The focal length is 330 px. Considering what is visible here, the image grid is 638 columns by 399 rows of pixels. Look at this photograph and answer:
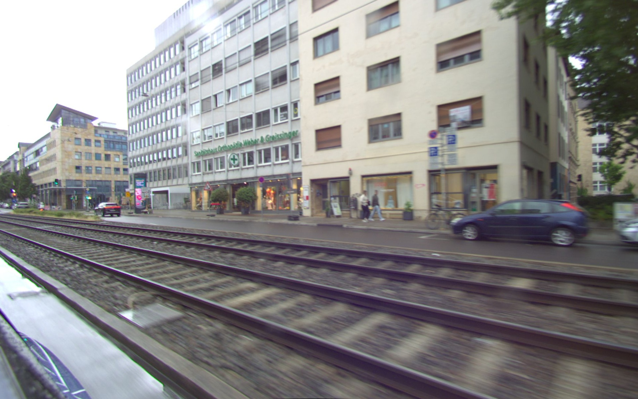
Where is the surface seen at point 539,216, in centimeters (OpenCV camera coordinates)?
(713, 55, 1051)

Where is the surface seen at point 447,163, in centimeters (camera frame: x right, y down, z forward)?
(714, -181, 1770)

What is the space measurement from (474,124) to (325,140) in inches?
381

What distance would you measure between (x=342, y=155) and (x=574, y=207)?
543 inches

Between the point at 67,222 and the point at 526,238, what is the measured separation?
33502mm

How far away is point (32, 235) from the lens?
18592mm

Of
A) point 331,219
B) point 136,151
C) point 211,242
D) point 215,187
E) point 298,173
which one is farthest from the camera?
point 136,151

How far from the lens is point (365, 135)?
68.9 feet

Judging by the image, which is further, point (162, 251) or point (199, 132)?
point (199, 132)

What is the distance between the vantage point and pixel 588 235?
32.2 feet

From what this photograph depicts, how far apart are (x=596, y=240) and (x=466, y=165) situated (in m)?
7.01

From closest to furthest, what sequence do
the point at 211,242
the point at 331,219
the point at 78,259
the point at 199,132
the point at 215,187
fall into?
the point at 78,259, the point at 211,242, the point at 331,219, the point at 215,187, the point at 199,132

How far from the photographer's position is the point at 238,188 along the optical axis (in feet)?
111

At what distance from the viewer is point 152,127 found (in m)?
61.6

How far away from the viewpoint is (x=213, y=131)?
3524 cm

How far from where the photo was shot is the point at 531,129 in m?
18.9

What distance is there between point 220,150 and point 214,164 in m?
1.74

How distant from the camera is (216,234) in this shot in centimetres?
1465

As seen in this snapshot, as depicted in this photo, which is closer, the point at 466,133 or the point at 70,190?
the point at 466,133

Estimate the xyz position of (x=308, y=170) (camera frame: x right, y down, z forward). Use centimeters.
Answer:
(-38, -200, 2412)

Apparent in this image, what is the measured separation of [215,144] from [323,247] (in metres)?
27.7

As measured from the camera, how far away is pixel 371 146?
20682mm

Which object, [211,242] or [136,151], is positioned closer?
[211,242]
